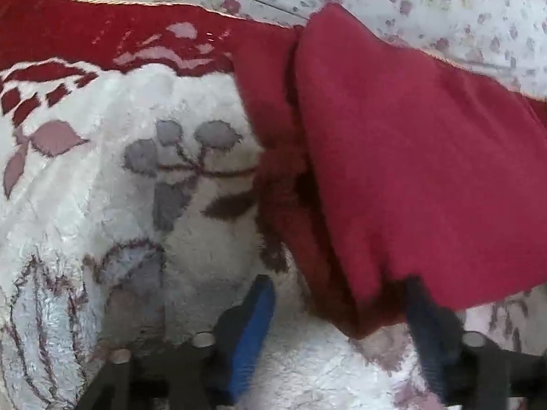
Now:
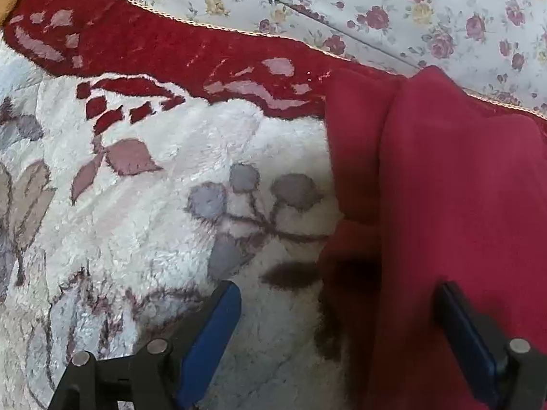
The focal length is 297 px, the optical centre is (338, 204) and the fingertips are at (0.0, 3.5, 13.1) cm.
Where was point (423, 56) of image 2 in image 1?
[314, 8]
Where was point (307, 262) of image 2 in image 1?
[239, 193]
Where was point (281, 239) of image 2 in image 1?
[212, 178]
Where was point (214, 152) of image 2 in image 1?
[140, 113]
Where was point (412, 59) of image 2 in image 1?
[304, 12]
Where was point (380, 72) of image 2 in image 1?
[276, 26]
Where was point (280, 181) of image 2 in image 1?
[202, 129]
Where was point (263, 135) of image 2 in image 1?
[178, 93]
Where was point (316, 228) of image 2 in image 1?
[241, 163]
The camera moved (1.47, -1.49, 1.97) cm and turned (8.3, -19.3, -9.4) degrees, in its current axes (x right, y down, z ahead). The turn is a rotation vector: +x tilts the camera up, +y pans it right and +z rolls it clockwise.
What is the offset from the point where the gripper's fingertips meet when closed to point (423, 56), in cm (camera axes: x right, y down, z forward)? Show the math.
Match in image 1: (314, 8)
Lens distortion: too large to triangulate
Depth: about 27.7 cm
Right of the camera: about 9.0 cm
Down from the camera: about -15.6 cm
Offset = (right, down, depth) - fingertips = (9.0, -15.6, 27.7) - (0.0, 3.5, 13.1) = (9.0, -19.1, 14.6) cm
Would closing now pinch that exact spot? no
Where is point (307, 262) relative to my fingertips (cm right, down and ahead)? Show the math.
Match in image 1: (239, 193)
Lens distortion: too large to triangulate
Depth: about 13.6 cm
Right of the camera = (x - centre x) * depth / focal length = (307 - 338) * 13.6 / 297 = -1.4 cm
Down from the camera = (y - centre y) * depth / focal length = (262 - 204) * 13.6 / 297 = 2.7 cm
Offset = (right, down, depth) - fingertips = (-1.4, 2.7, 13.6) - (0.0, 3.5, 13.1) = (-1.4, -0.8, 0.5) cm
Would closing now pinch that exact spot? maybe
